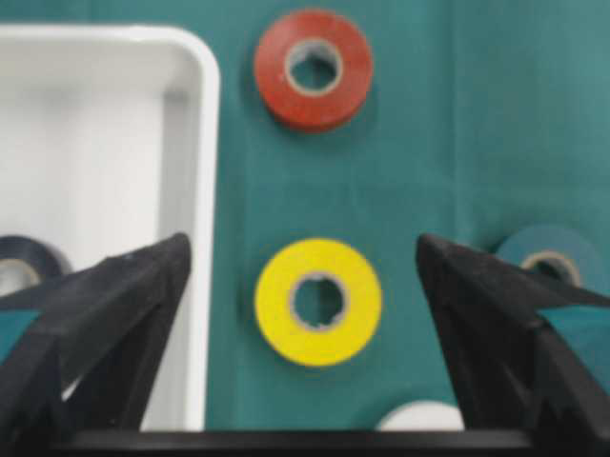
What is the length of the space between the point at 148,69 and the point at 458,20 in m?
0.210

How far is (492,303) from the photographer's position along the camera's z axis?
11.4 centimetres

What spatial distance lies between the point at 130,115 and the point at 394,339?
0.225 meters

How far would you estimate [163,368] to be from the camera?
14.80 inches

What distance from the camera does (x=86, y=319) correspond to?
0.327 ft

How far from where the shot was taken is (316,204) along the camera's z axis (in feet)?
1.291

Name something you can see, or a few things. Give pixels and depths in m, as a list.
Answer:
- yellow tape (318, 302): 0.383 m

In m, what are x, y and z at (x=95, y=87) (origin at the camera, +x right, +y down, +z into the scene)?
(-0.133, -0.091, 0.403)

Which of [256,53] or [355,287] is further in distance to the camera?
[256,53]

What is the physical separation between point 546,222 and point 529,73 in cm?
10.1

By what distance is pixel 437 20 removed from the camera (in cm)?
41.1

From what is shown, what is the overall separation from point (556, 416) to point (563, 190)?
33.2cm

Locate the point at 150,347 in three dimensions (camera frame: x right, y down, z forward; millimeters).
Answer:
(-33, 28, 136)

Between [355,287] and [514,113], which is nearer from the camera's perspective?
[355,287]

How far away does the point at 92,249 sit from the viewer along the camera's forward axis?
0.389 meters

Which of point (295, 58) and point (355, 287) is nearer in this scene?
point (355, 287)

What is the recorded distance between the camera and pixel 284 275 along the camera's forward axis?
0.367 meters

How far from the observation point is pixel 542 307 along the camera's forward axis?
0.346ft
